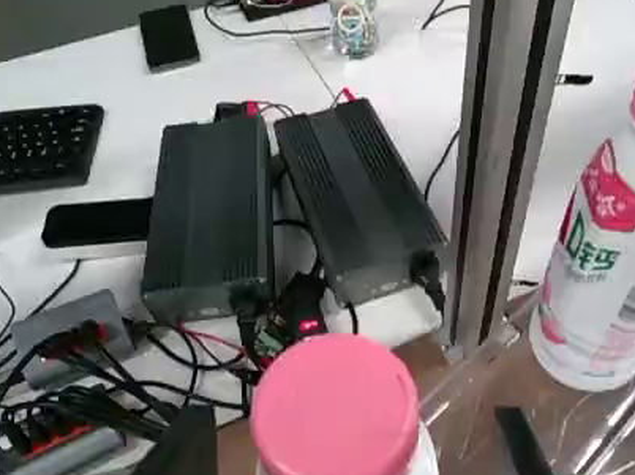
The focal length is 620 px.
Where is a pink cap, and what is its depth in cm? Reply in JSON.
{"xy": [335, 401], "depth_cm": 14.2}
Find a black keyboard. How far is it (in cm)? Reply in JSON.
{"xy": [30, 149], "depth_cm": 77.2}
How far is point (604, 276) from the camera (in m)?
0.27
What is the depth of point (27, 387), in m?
0.57
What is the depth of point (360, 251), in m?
0.60
